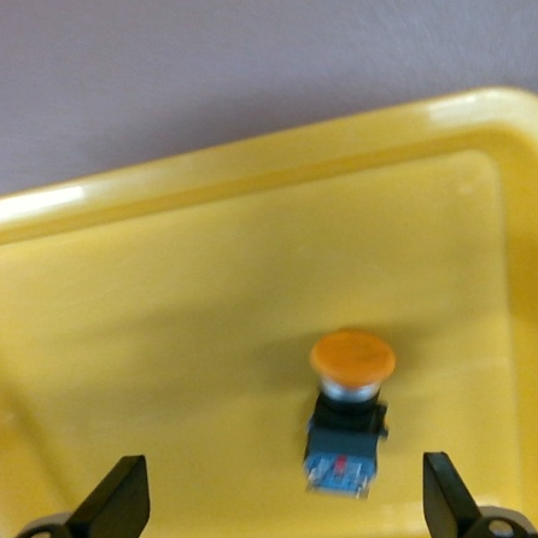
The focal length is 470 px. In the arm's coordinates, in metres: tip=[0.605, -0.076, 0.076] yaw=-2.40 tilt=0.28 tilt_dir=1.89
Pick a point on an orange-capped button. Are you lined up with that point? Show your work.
Orange-capped button: pixel (349, 416)
Spot straight below the gripper: (312, 350)
Gap right in the picture ≈ 0.020 m
Gap up in the picture ≈ -0.020 m
Picture right, in the arm's axes = (cos(yaw), sin(yaw)) = (cos(-2.40), sin(-2.40)) = (-0.737, -0.675)
Picture up, in the arm's axes = (-sin(yaw), cos(yaw)) = (0.675, -0.737)
Move = gap right × picture right + gap up × picture up = 0.020 × (-0.737, -0.675) + (-0.020) × (0.675, -0.737) = (-0.028, 0.001) m
Goal = tip + move = (0.605, -0.076) + (-0.028, 0.001) = (0.577, -0.075) m
Distance to move = √((-0.028)² + 0.001²) = 0.028 m
Lined up (within 0.02 m)? 0.028 ≥ 0.02, so no
